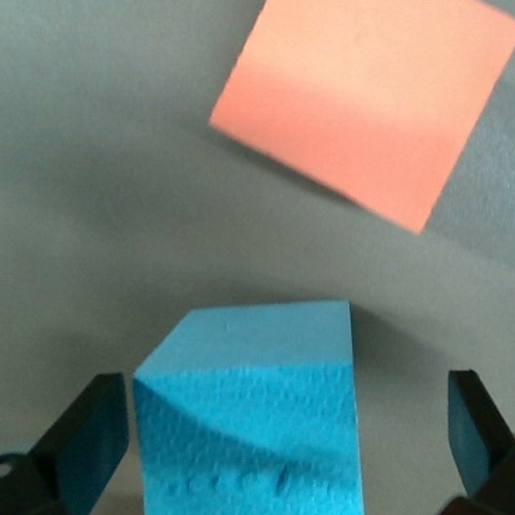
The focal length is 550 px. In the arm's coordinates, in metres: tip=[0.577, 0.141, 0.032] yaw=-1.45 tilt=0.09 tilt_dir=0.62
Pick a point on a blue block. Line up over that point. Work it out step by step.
Blue block: at (244, 395)
Going straight down, the gripper lands at: (288, 381)
Offset right in the image ~ -0.008 m
Offset up in the image ~ 0.009 m (measured in the arm's xy plane; from this camera angle, the point appears below the landing spot)
Image right, in the arm's axes = (cos(yaw), sin(yaw)) = (cos(-1.45), sin(-1.45)) = (0.121, -0.993)
Image up, in the arm's axes = (-sin(yaw), cos(yaw)) = (0.993, 0.121)
Move = offset right * image right + offset up * image up = -0.008 * (0.121, -0.993) + 0.009 * (0.993, 0.121) = (0.008, 0.009) m
New position = tip + move = (0.577, 0.141) + (0.008, 0.009) = (0.585, 0.150) m
Distance to move = sqrt(0.008**2 + 0.009**2) = 0.012 m
Lined up before the move (within 0.02 m)? 0.012 < 0.02, so yes
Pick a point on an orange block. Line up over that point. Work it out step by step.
Orange block: at (369, 65)
Going straight down, the gripper lands at: (288, 381)
Offset right in the image ~ 0.024 m
Offset up in the image ~ 0.090 m
Image right, in the arm's axes = (cos(yaw), sin(yaw)) = (cos(-1.45), sin(-1.45)) = (0.121, -0.993)
Image up, in the arm's axes = (-sin(yaw), cos(yaw)) = (0.993, 0.121)
Move = offset right * image right + offset up * image up = 0.024 * (0.121, -0.993) + 0.090 * (0.993, 0.121) = (0.092, -0.013) m
New position = tip + move = (0.577, 0.141) + (0.092, -0.013) = (0.669, 0.128) m
Distance to move = sqrt(0.092**2 + (-0.013)**2) = 0.093 m
Lined up before the move (within 0.02 m)? 0.093 >= 0.02, so no
